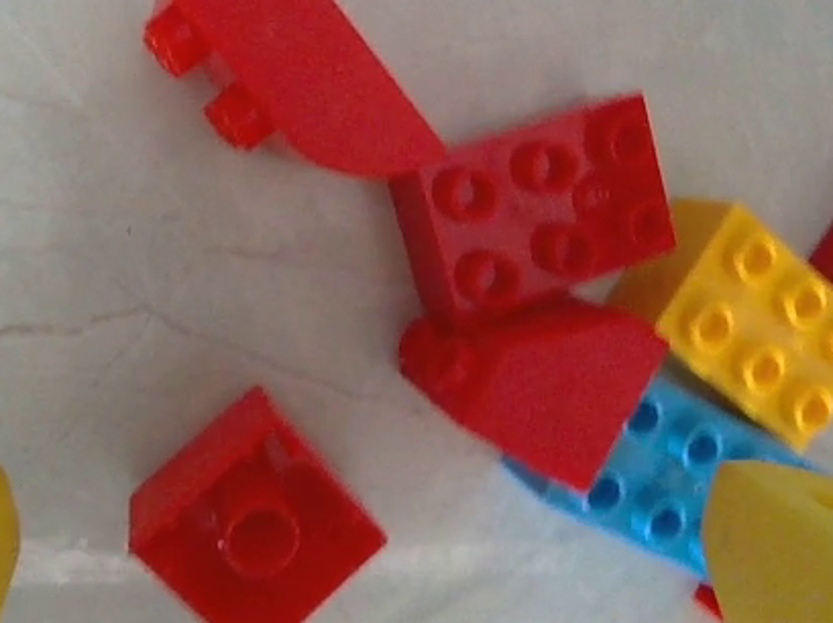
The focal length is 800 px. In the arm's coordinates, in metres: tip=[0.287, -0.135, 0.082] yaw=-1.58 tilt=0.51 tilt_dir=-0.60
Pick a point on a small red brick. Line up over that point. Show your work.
Small red brick: at (257, 550)
Where the gripper would land: (272, 391)
Offset right in the picture ≈ -0.004 m
Offset up in the picture ≈ -0.025 m
Picture right, in the arm's axes = (cos(yaw), sin(yaw)) = (cos(-1.58), sin(-1.58)) = (-0.009, -1.000)
Picture up, in the arm's axes = (-sin(yaw), cos(yaw)) = (1.000, -0.009)
Move = offset right × picture right + offset up × picture up = -0.004 × (-0.009, -1.000) + (-0.025) × (1.000, -0.009) = (-0.025, 0.004) m
Target = tip + move = (0.287, -0.135) + (-0.025, 0.004) = (0.262, -0.131) m
Length of the move = √((-0.025)² + 0.004²) = 0.025 m
Lined up before the move (within 0.02 m)? 0.025 ≥ 0.02, so no
